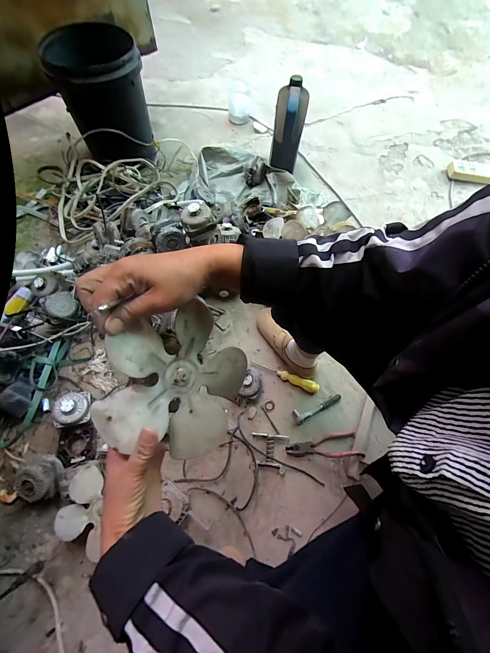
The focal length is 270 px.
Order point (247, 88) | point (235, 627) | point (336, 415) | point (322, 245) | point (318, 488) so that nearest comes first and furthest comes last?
point (235, 627) → point (322, 245) → point (318, 488) → point (336, 415) → point (247, 88)

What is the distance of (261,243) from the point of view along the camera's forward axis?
0.991ft

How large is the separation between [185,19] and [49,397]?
2.165 m

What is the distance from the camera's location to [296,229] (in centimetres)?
72.6

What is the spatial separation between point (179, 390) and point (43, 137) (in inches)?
56.59

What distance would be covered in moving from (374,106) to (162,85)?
40.85 inches

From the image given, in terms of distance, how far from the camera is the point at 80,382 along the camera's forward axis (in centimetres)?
76.8

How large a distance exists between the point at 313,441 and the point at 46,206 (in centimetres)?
120.7

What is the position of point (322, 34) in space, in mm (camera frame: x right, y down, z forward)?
(433, -1634, 1540)

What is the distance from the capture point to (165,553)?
25.1cm

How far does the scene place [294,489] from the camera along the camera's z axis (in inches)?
26.61

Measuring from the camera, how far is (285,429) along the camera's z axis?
74.6 cm

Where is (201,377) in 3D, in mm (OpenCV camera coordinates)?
(-53, 63, 338)

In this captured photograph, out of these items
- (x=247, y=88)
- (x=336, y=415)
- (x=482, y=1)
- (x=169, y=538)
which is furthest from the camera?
(x=482, y=1)

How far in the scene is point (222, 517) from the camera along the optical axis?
0.646 metres

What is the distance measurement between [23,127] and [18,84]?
247 millimetres

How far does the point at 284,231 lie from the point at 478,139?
116.9 cm

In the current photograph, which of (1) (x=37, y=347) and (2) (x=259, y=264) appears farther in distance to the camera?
(1) (x=37, y=347)

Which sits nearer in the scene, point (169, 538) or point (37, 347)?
point (169, 538)

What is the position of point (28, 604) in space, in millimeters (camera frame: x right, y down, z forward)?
(-464, 595, 589)

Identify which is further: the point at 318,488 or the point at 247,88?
the point at 247,88

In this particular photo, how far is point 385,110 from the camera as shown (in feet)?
4.258

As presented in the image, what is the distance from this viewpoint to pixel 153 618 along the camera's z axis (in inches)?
8.70
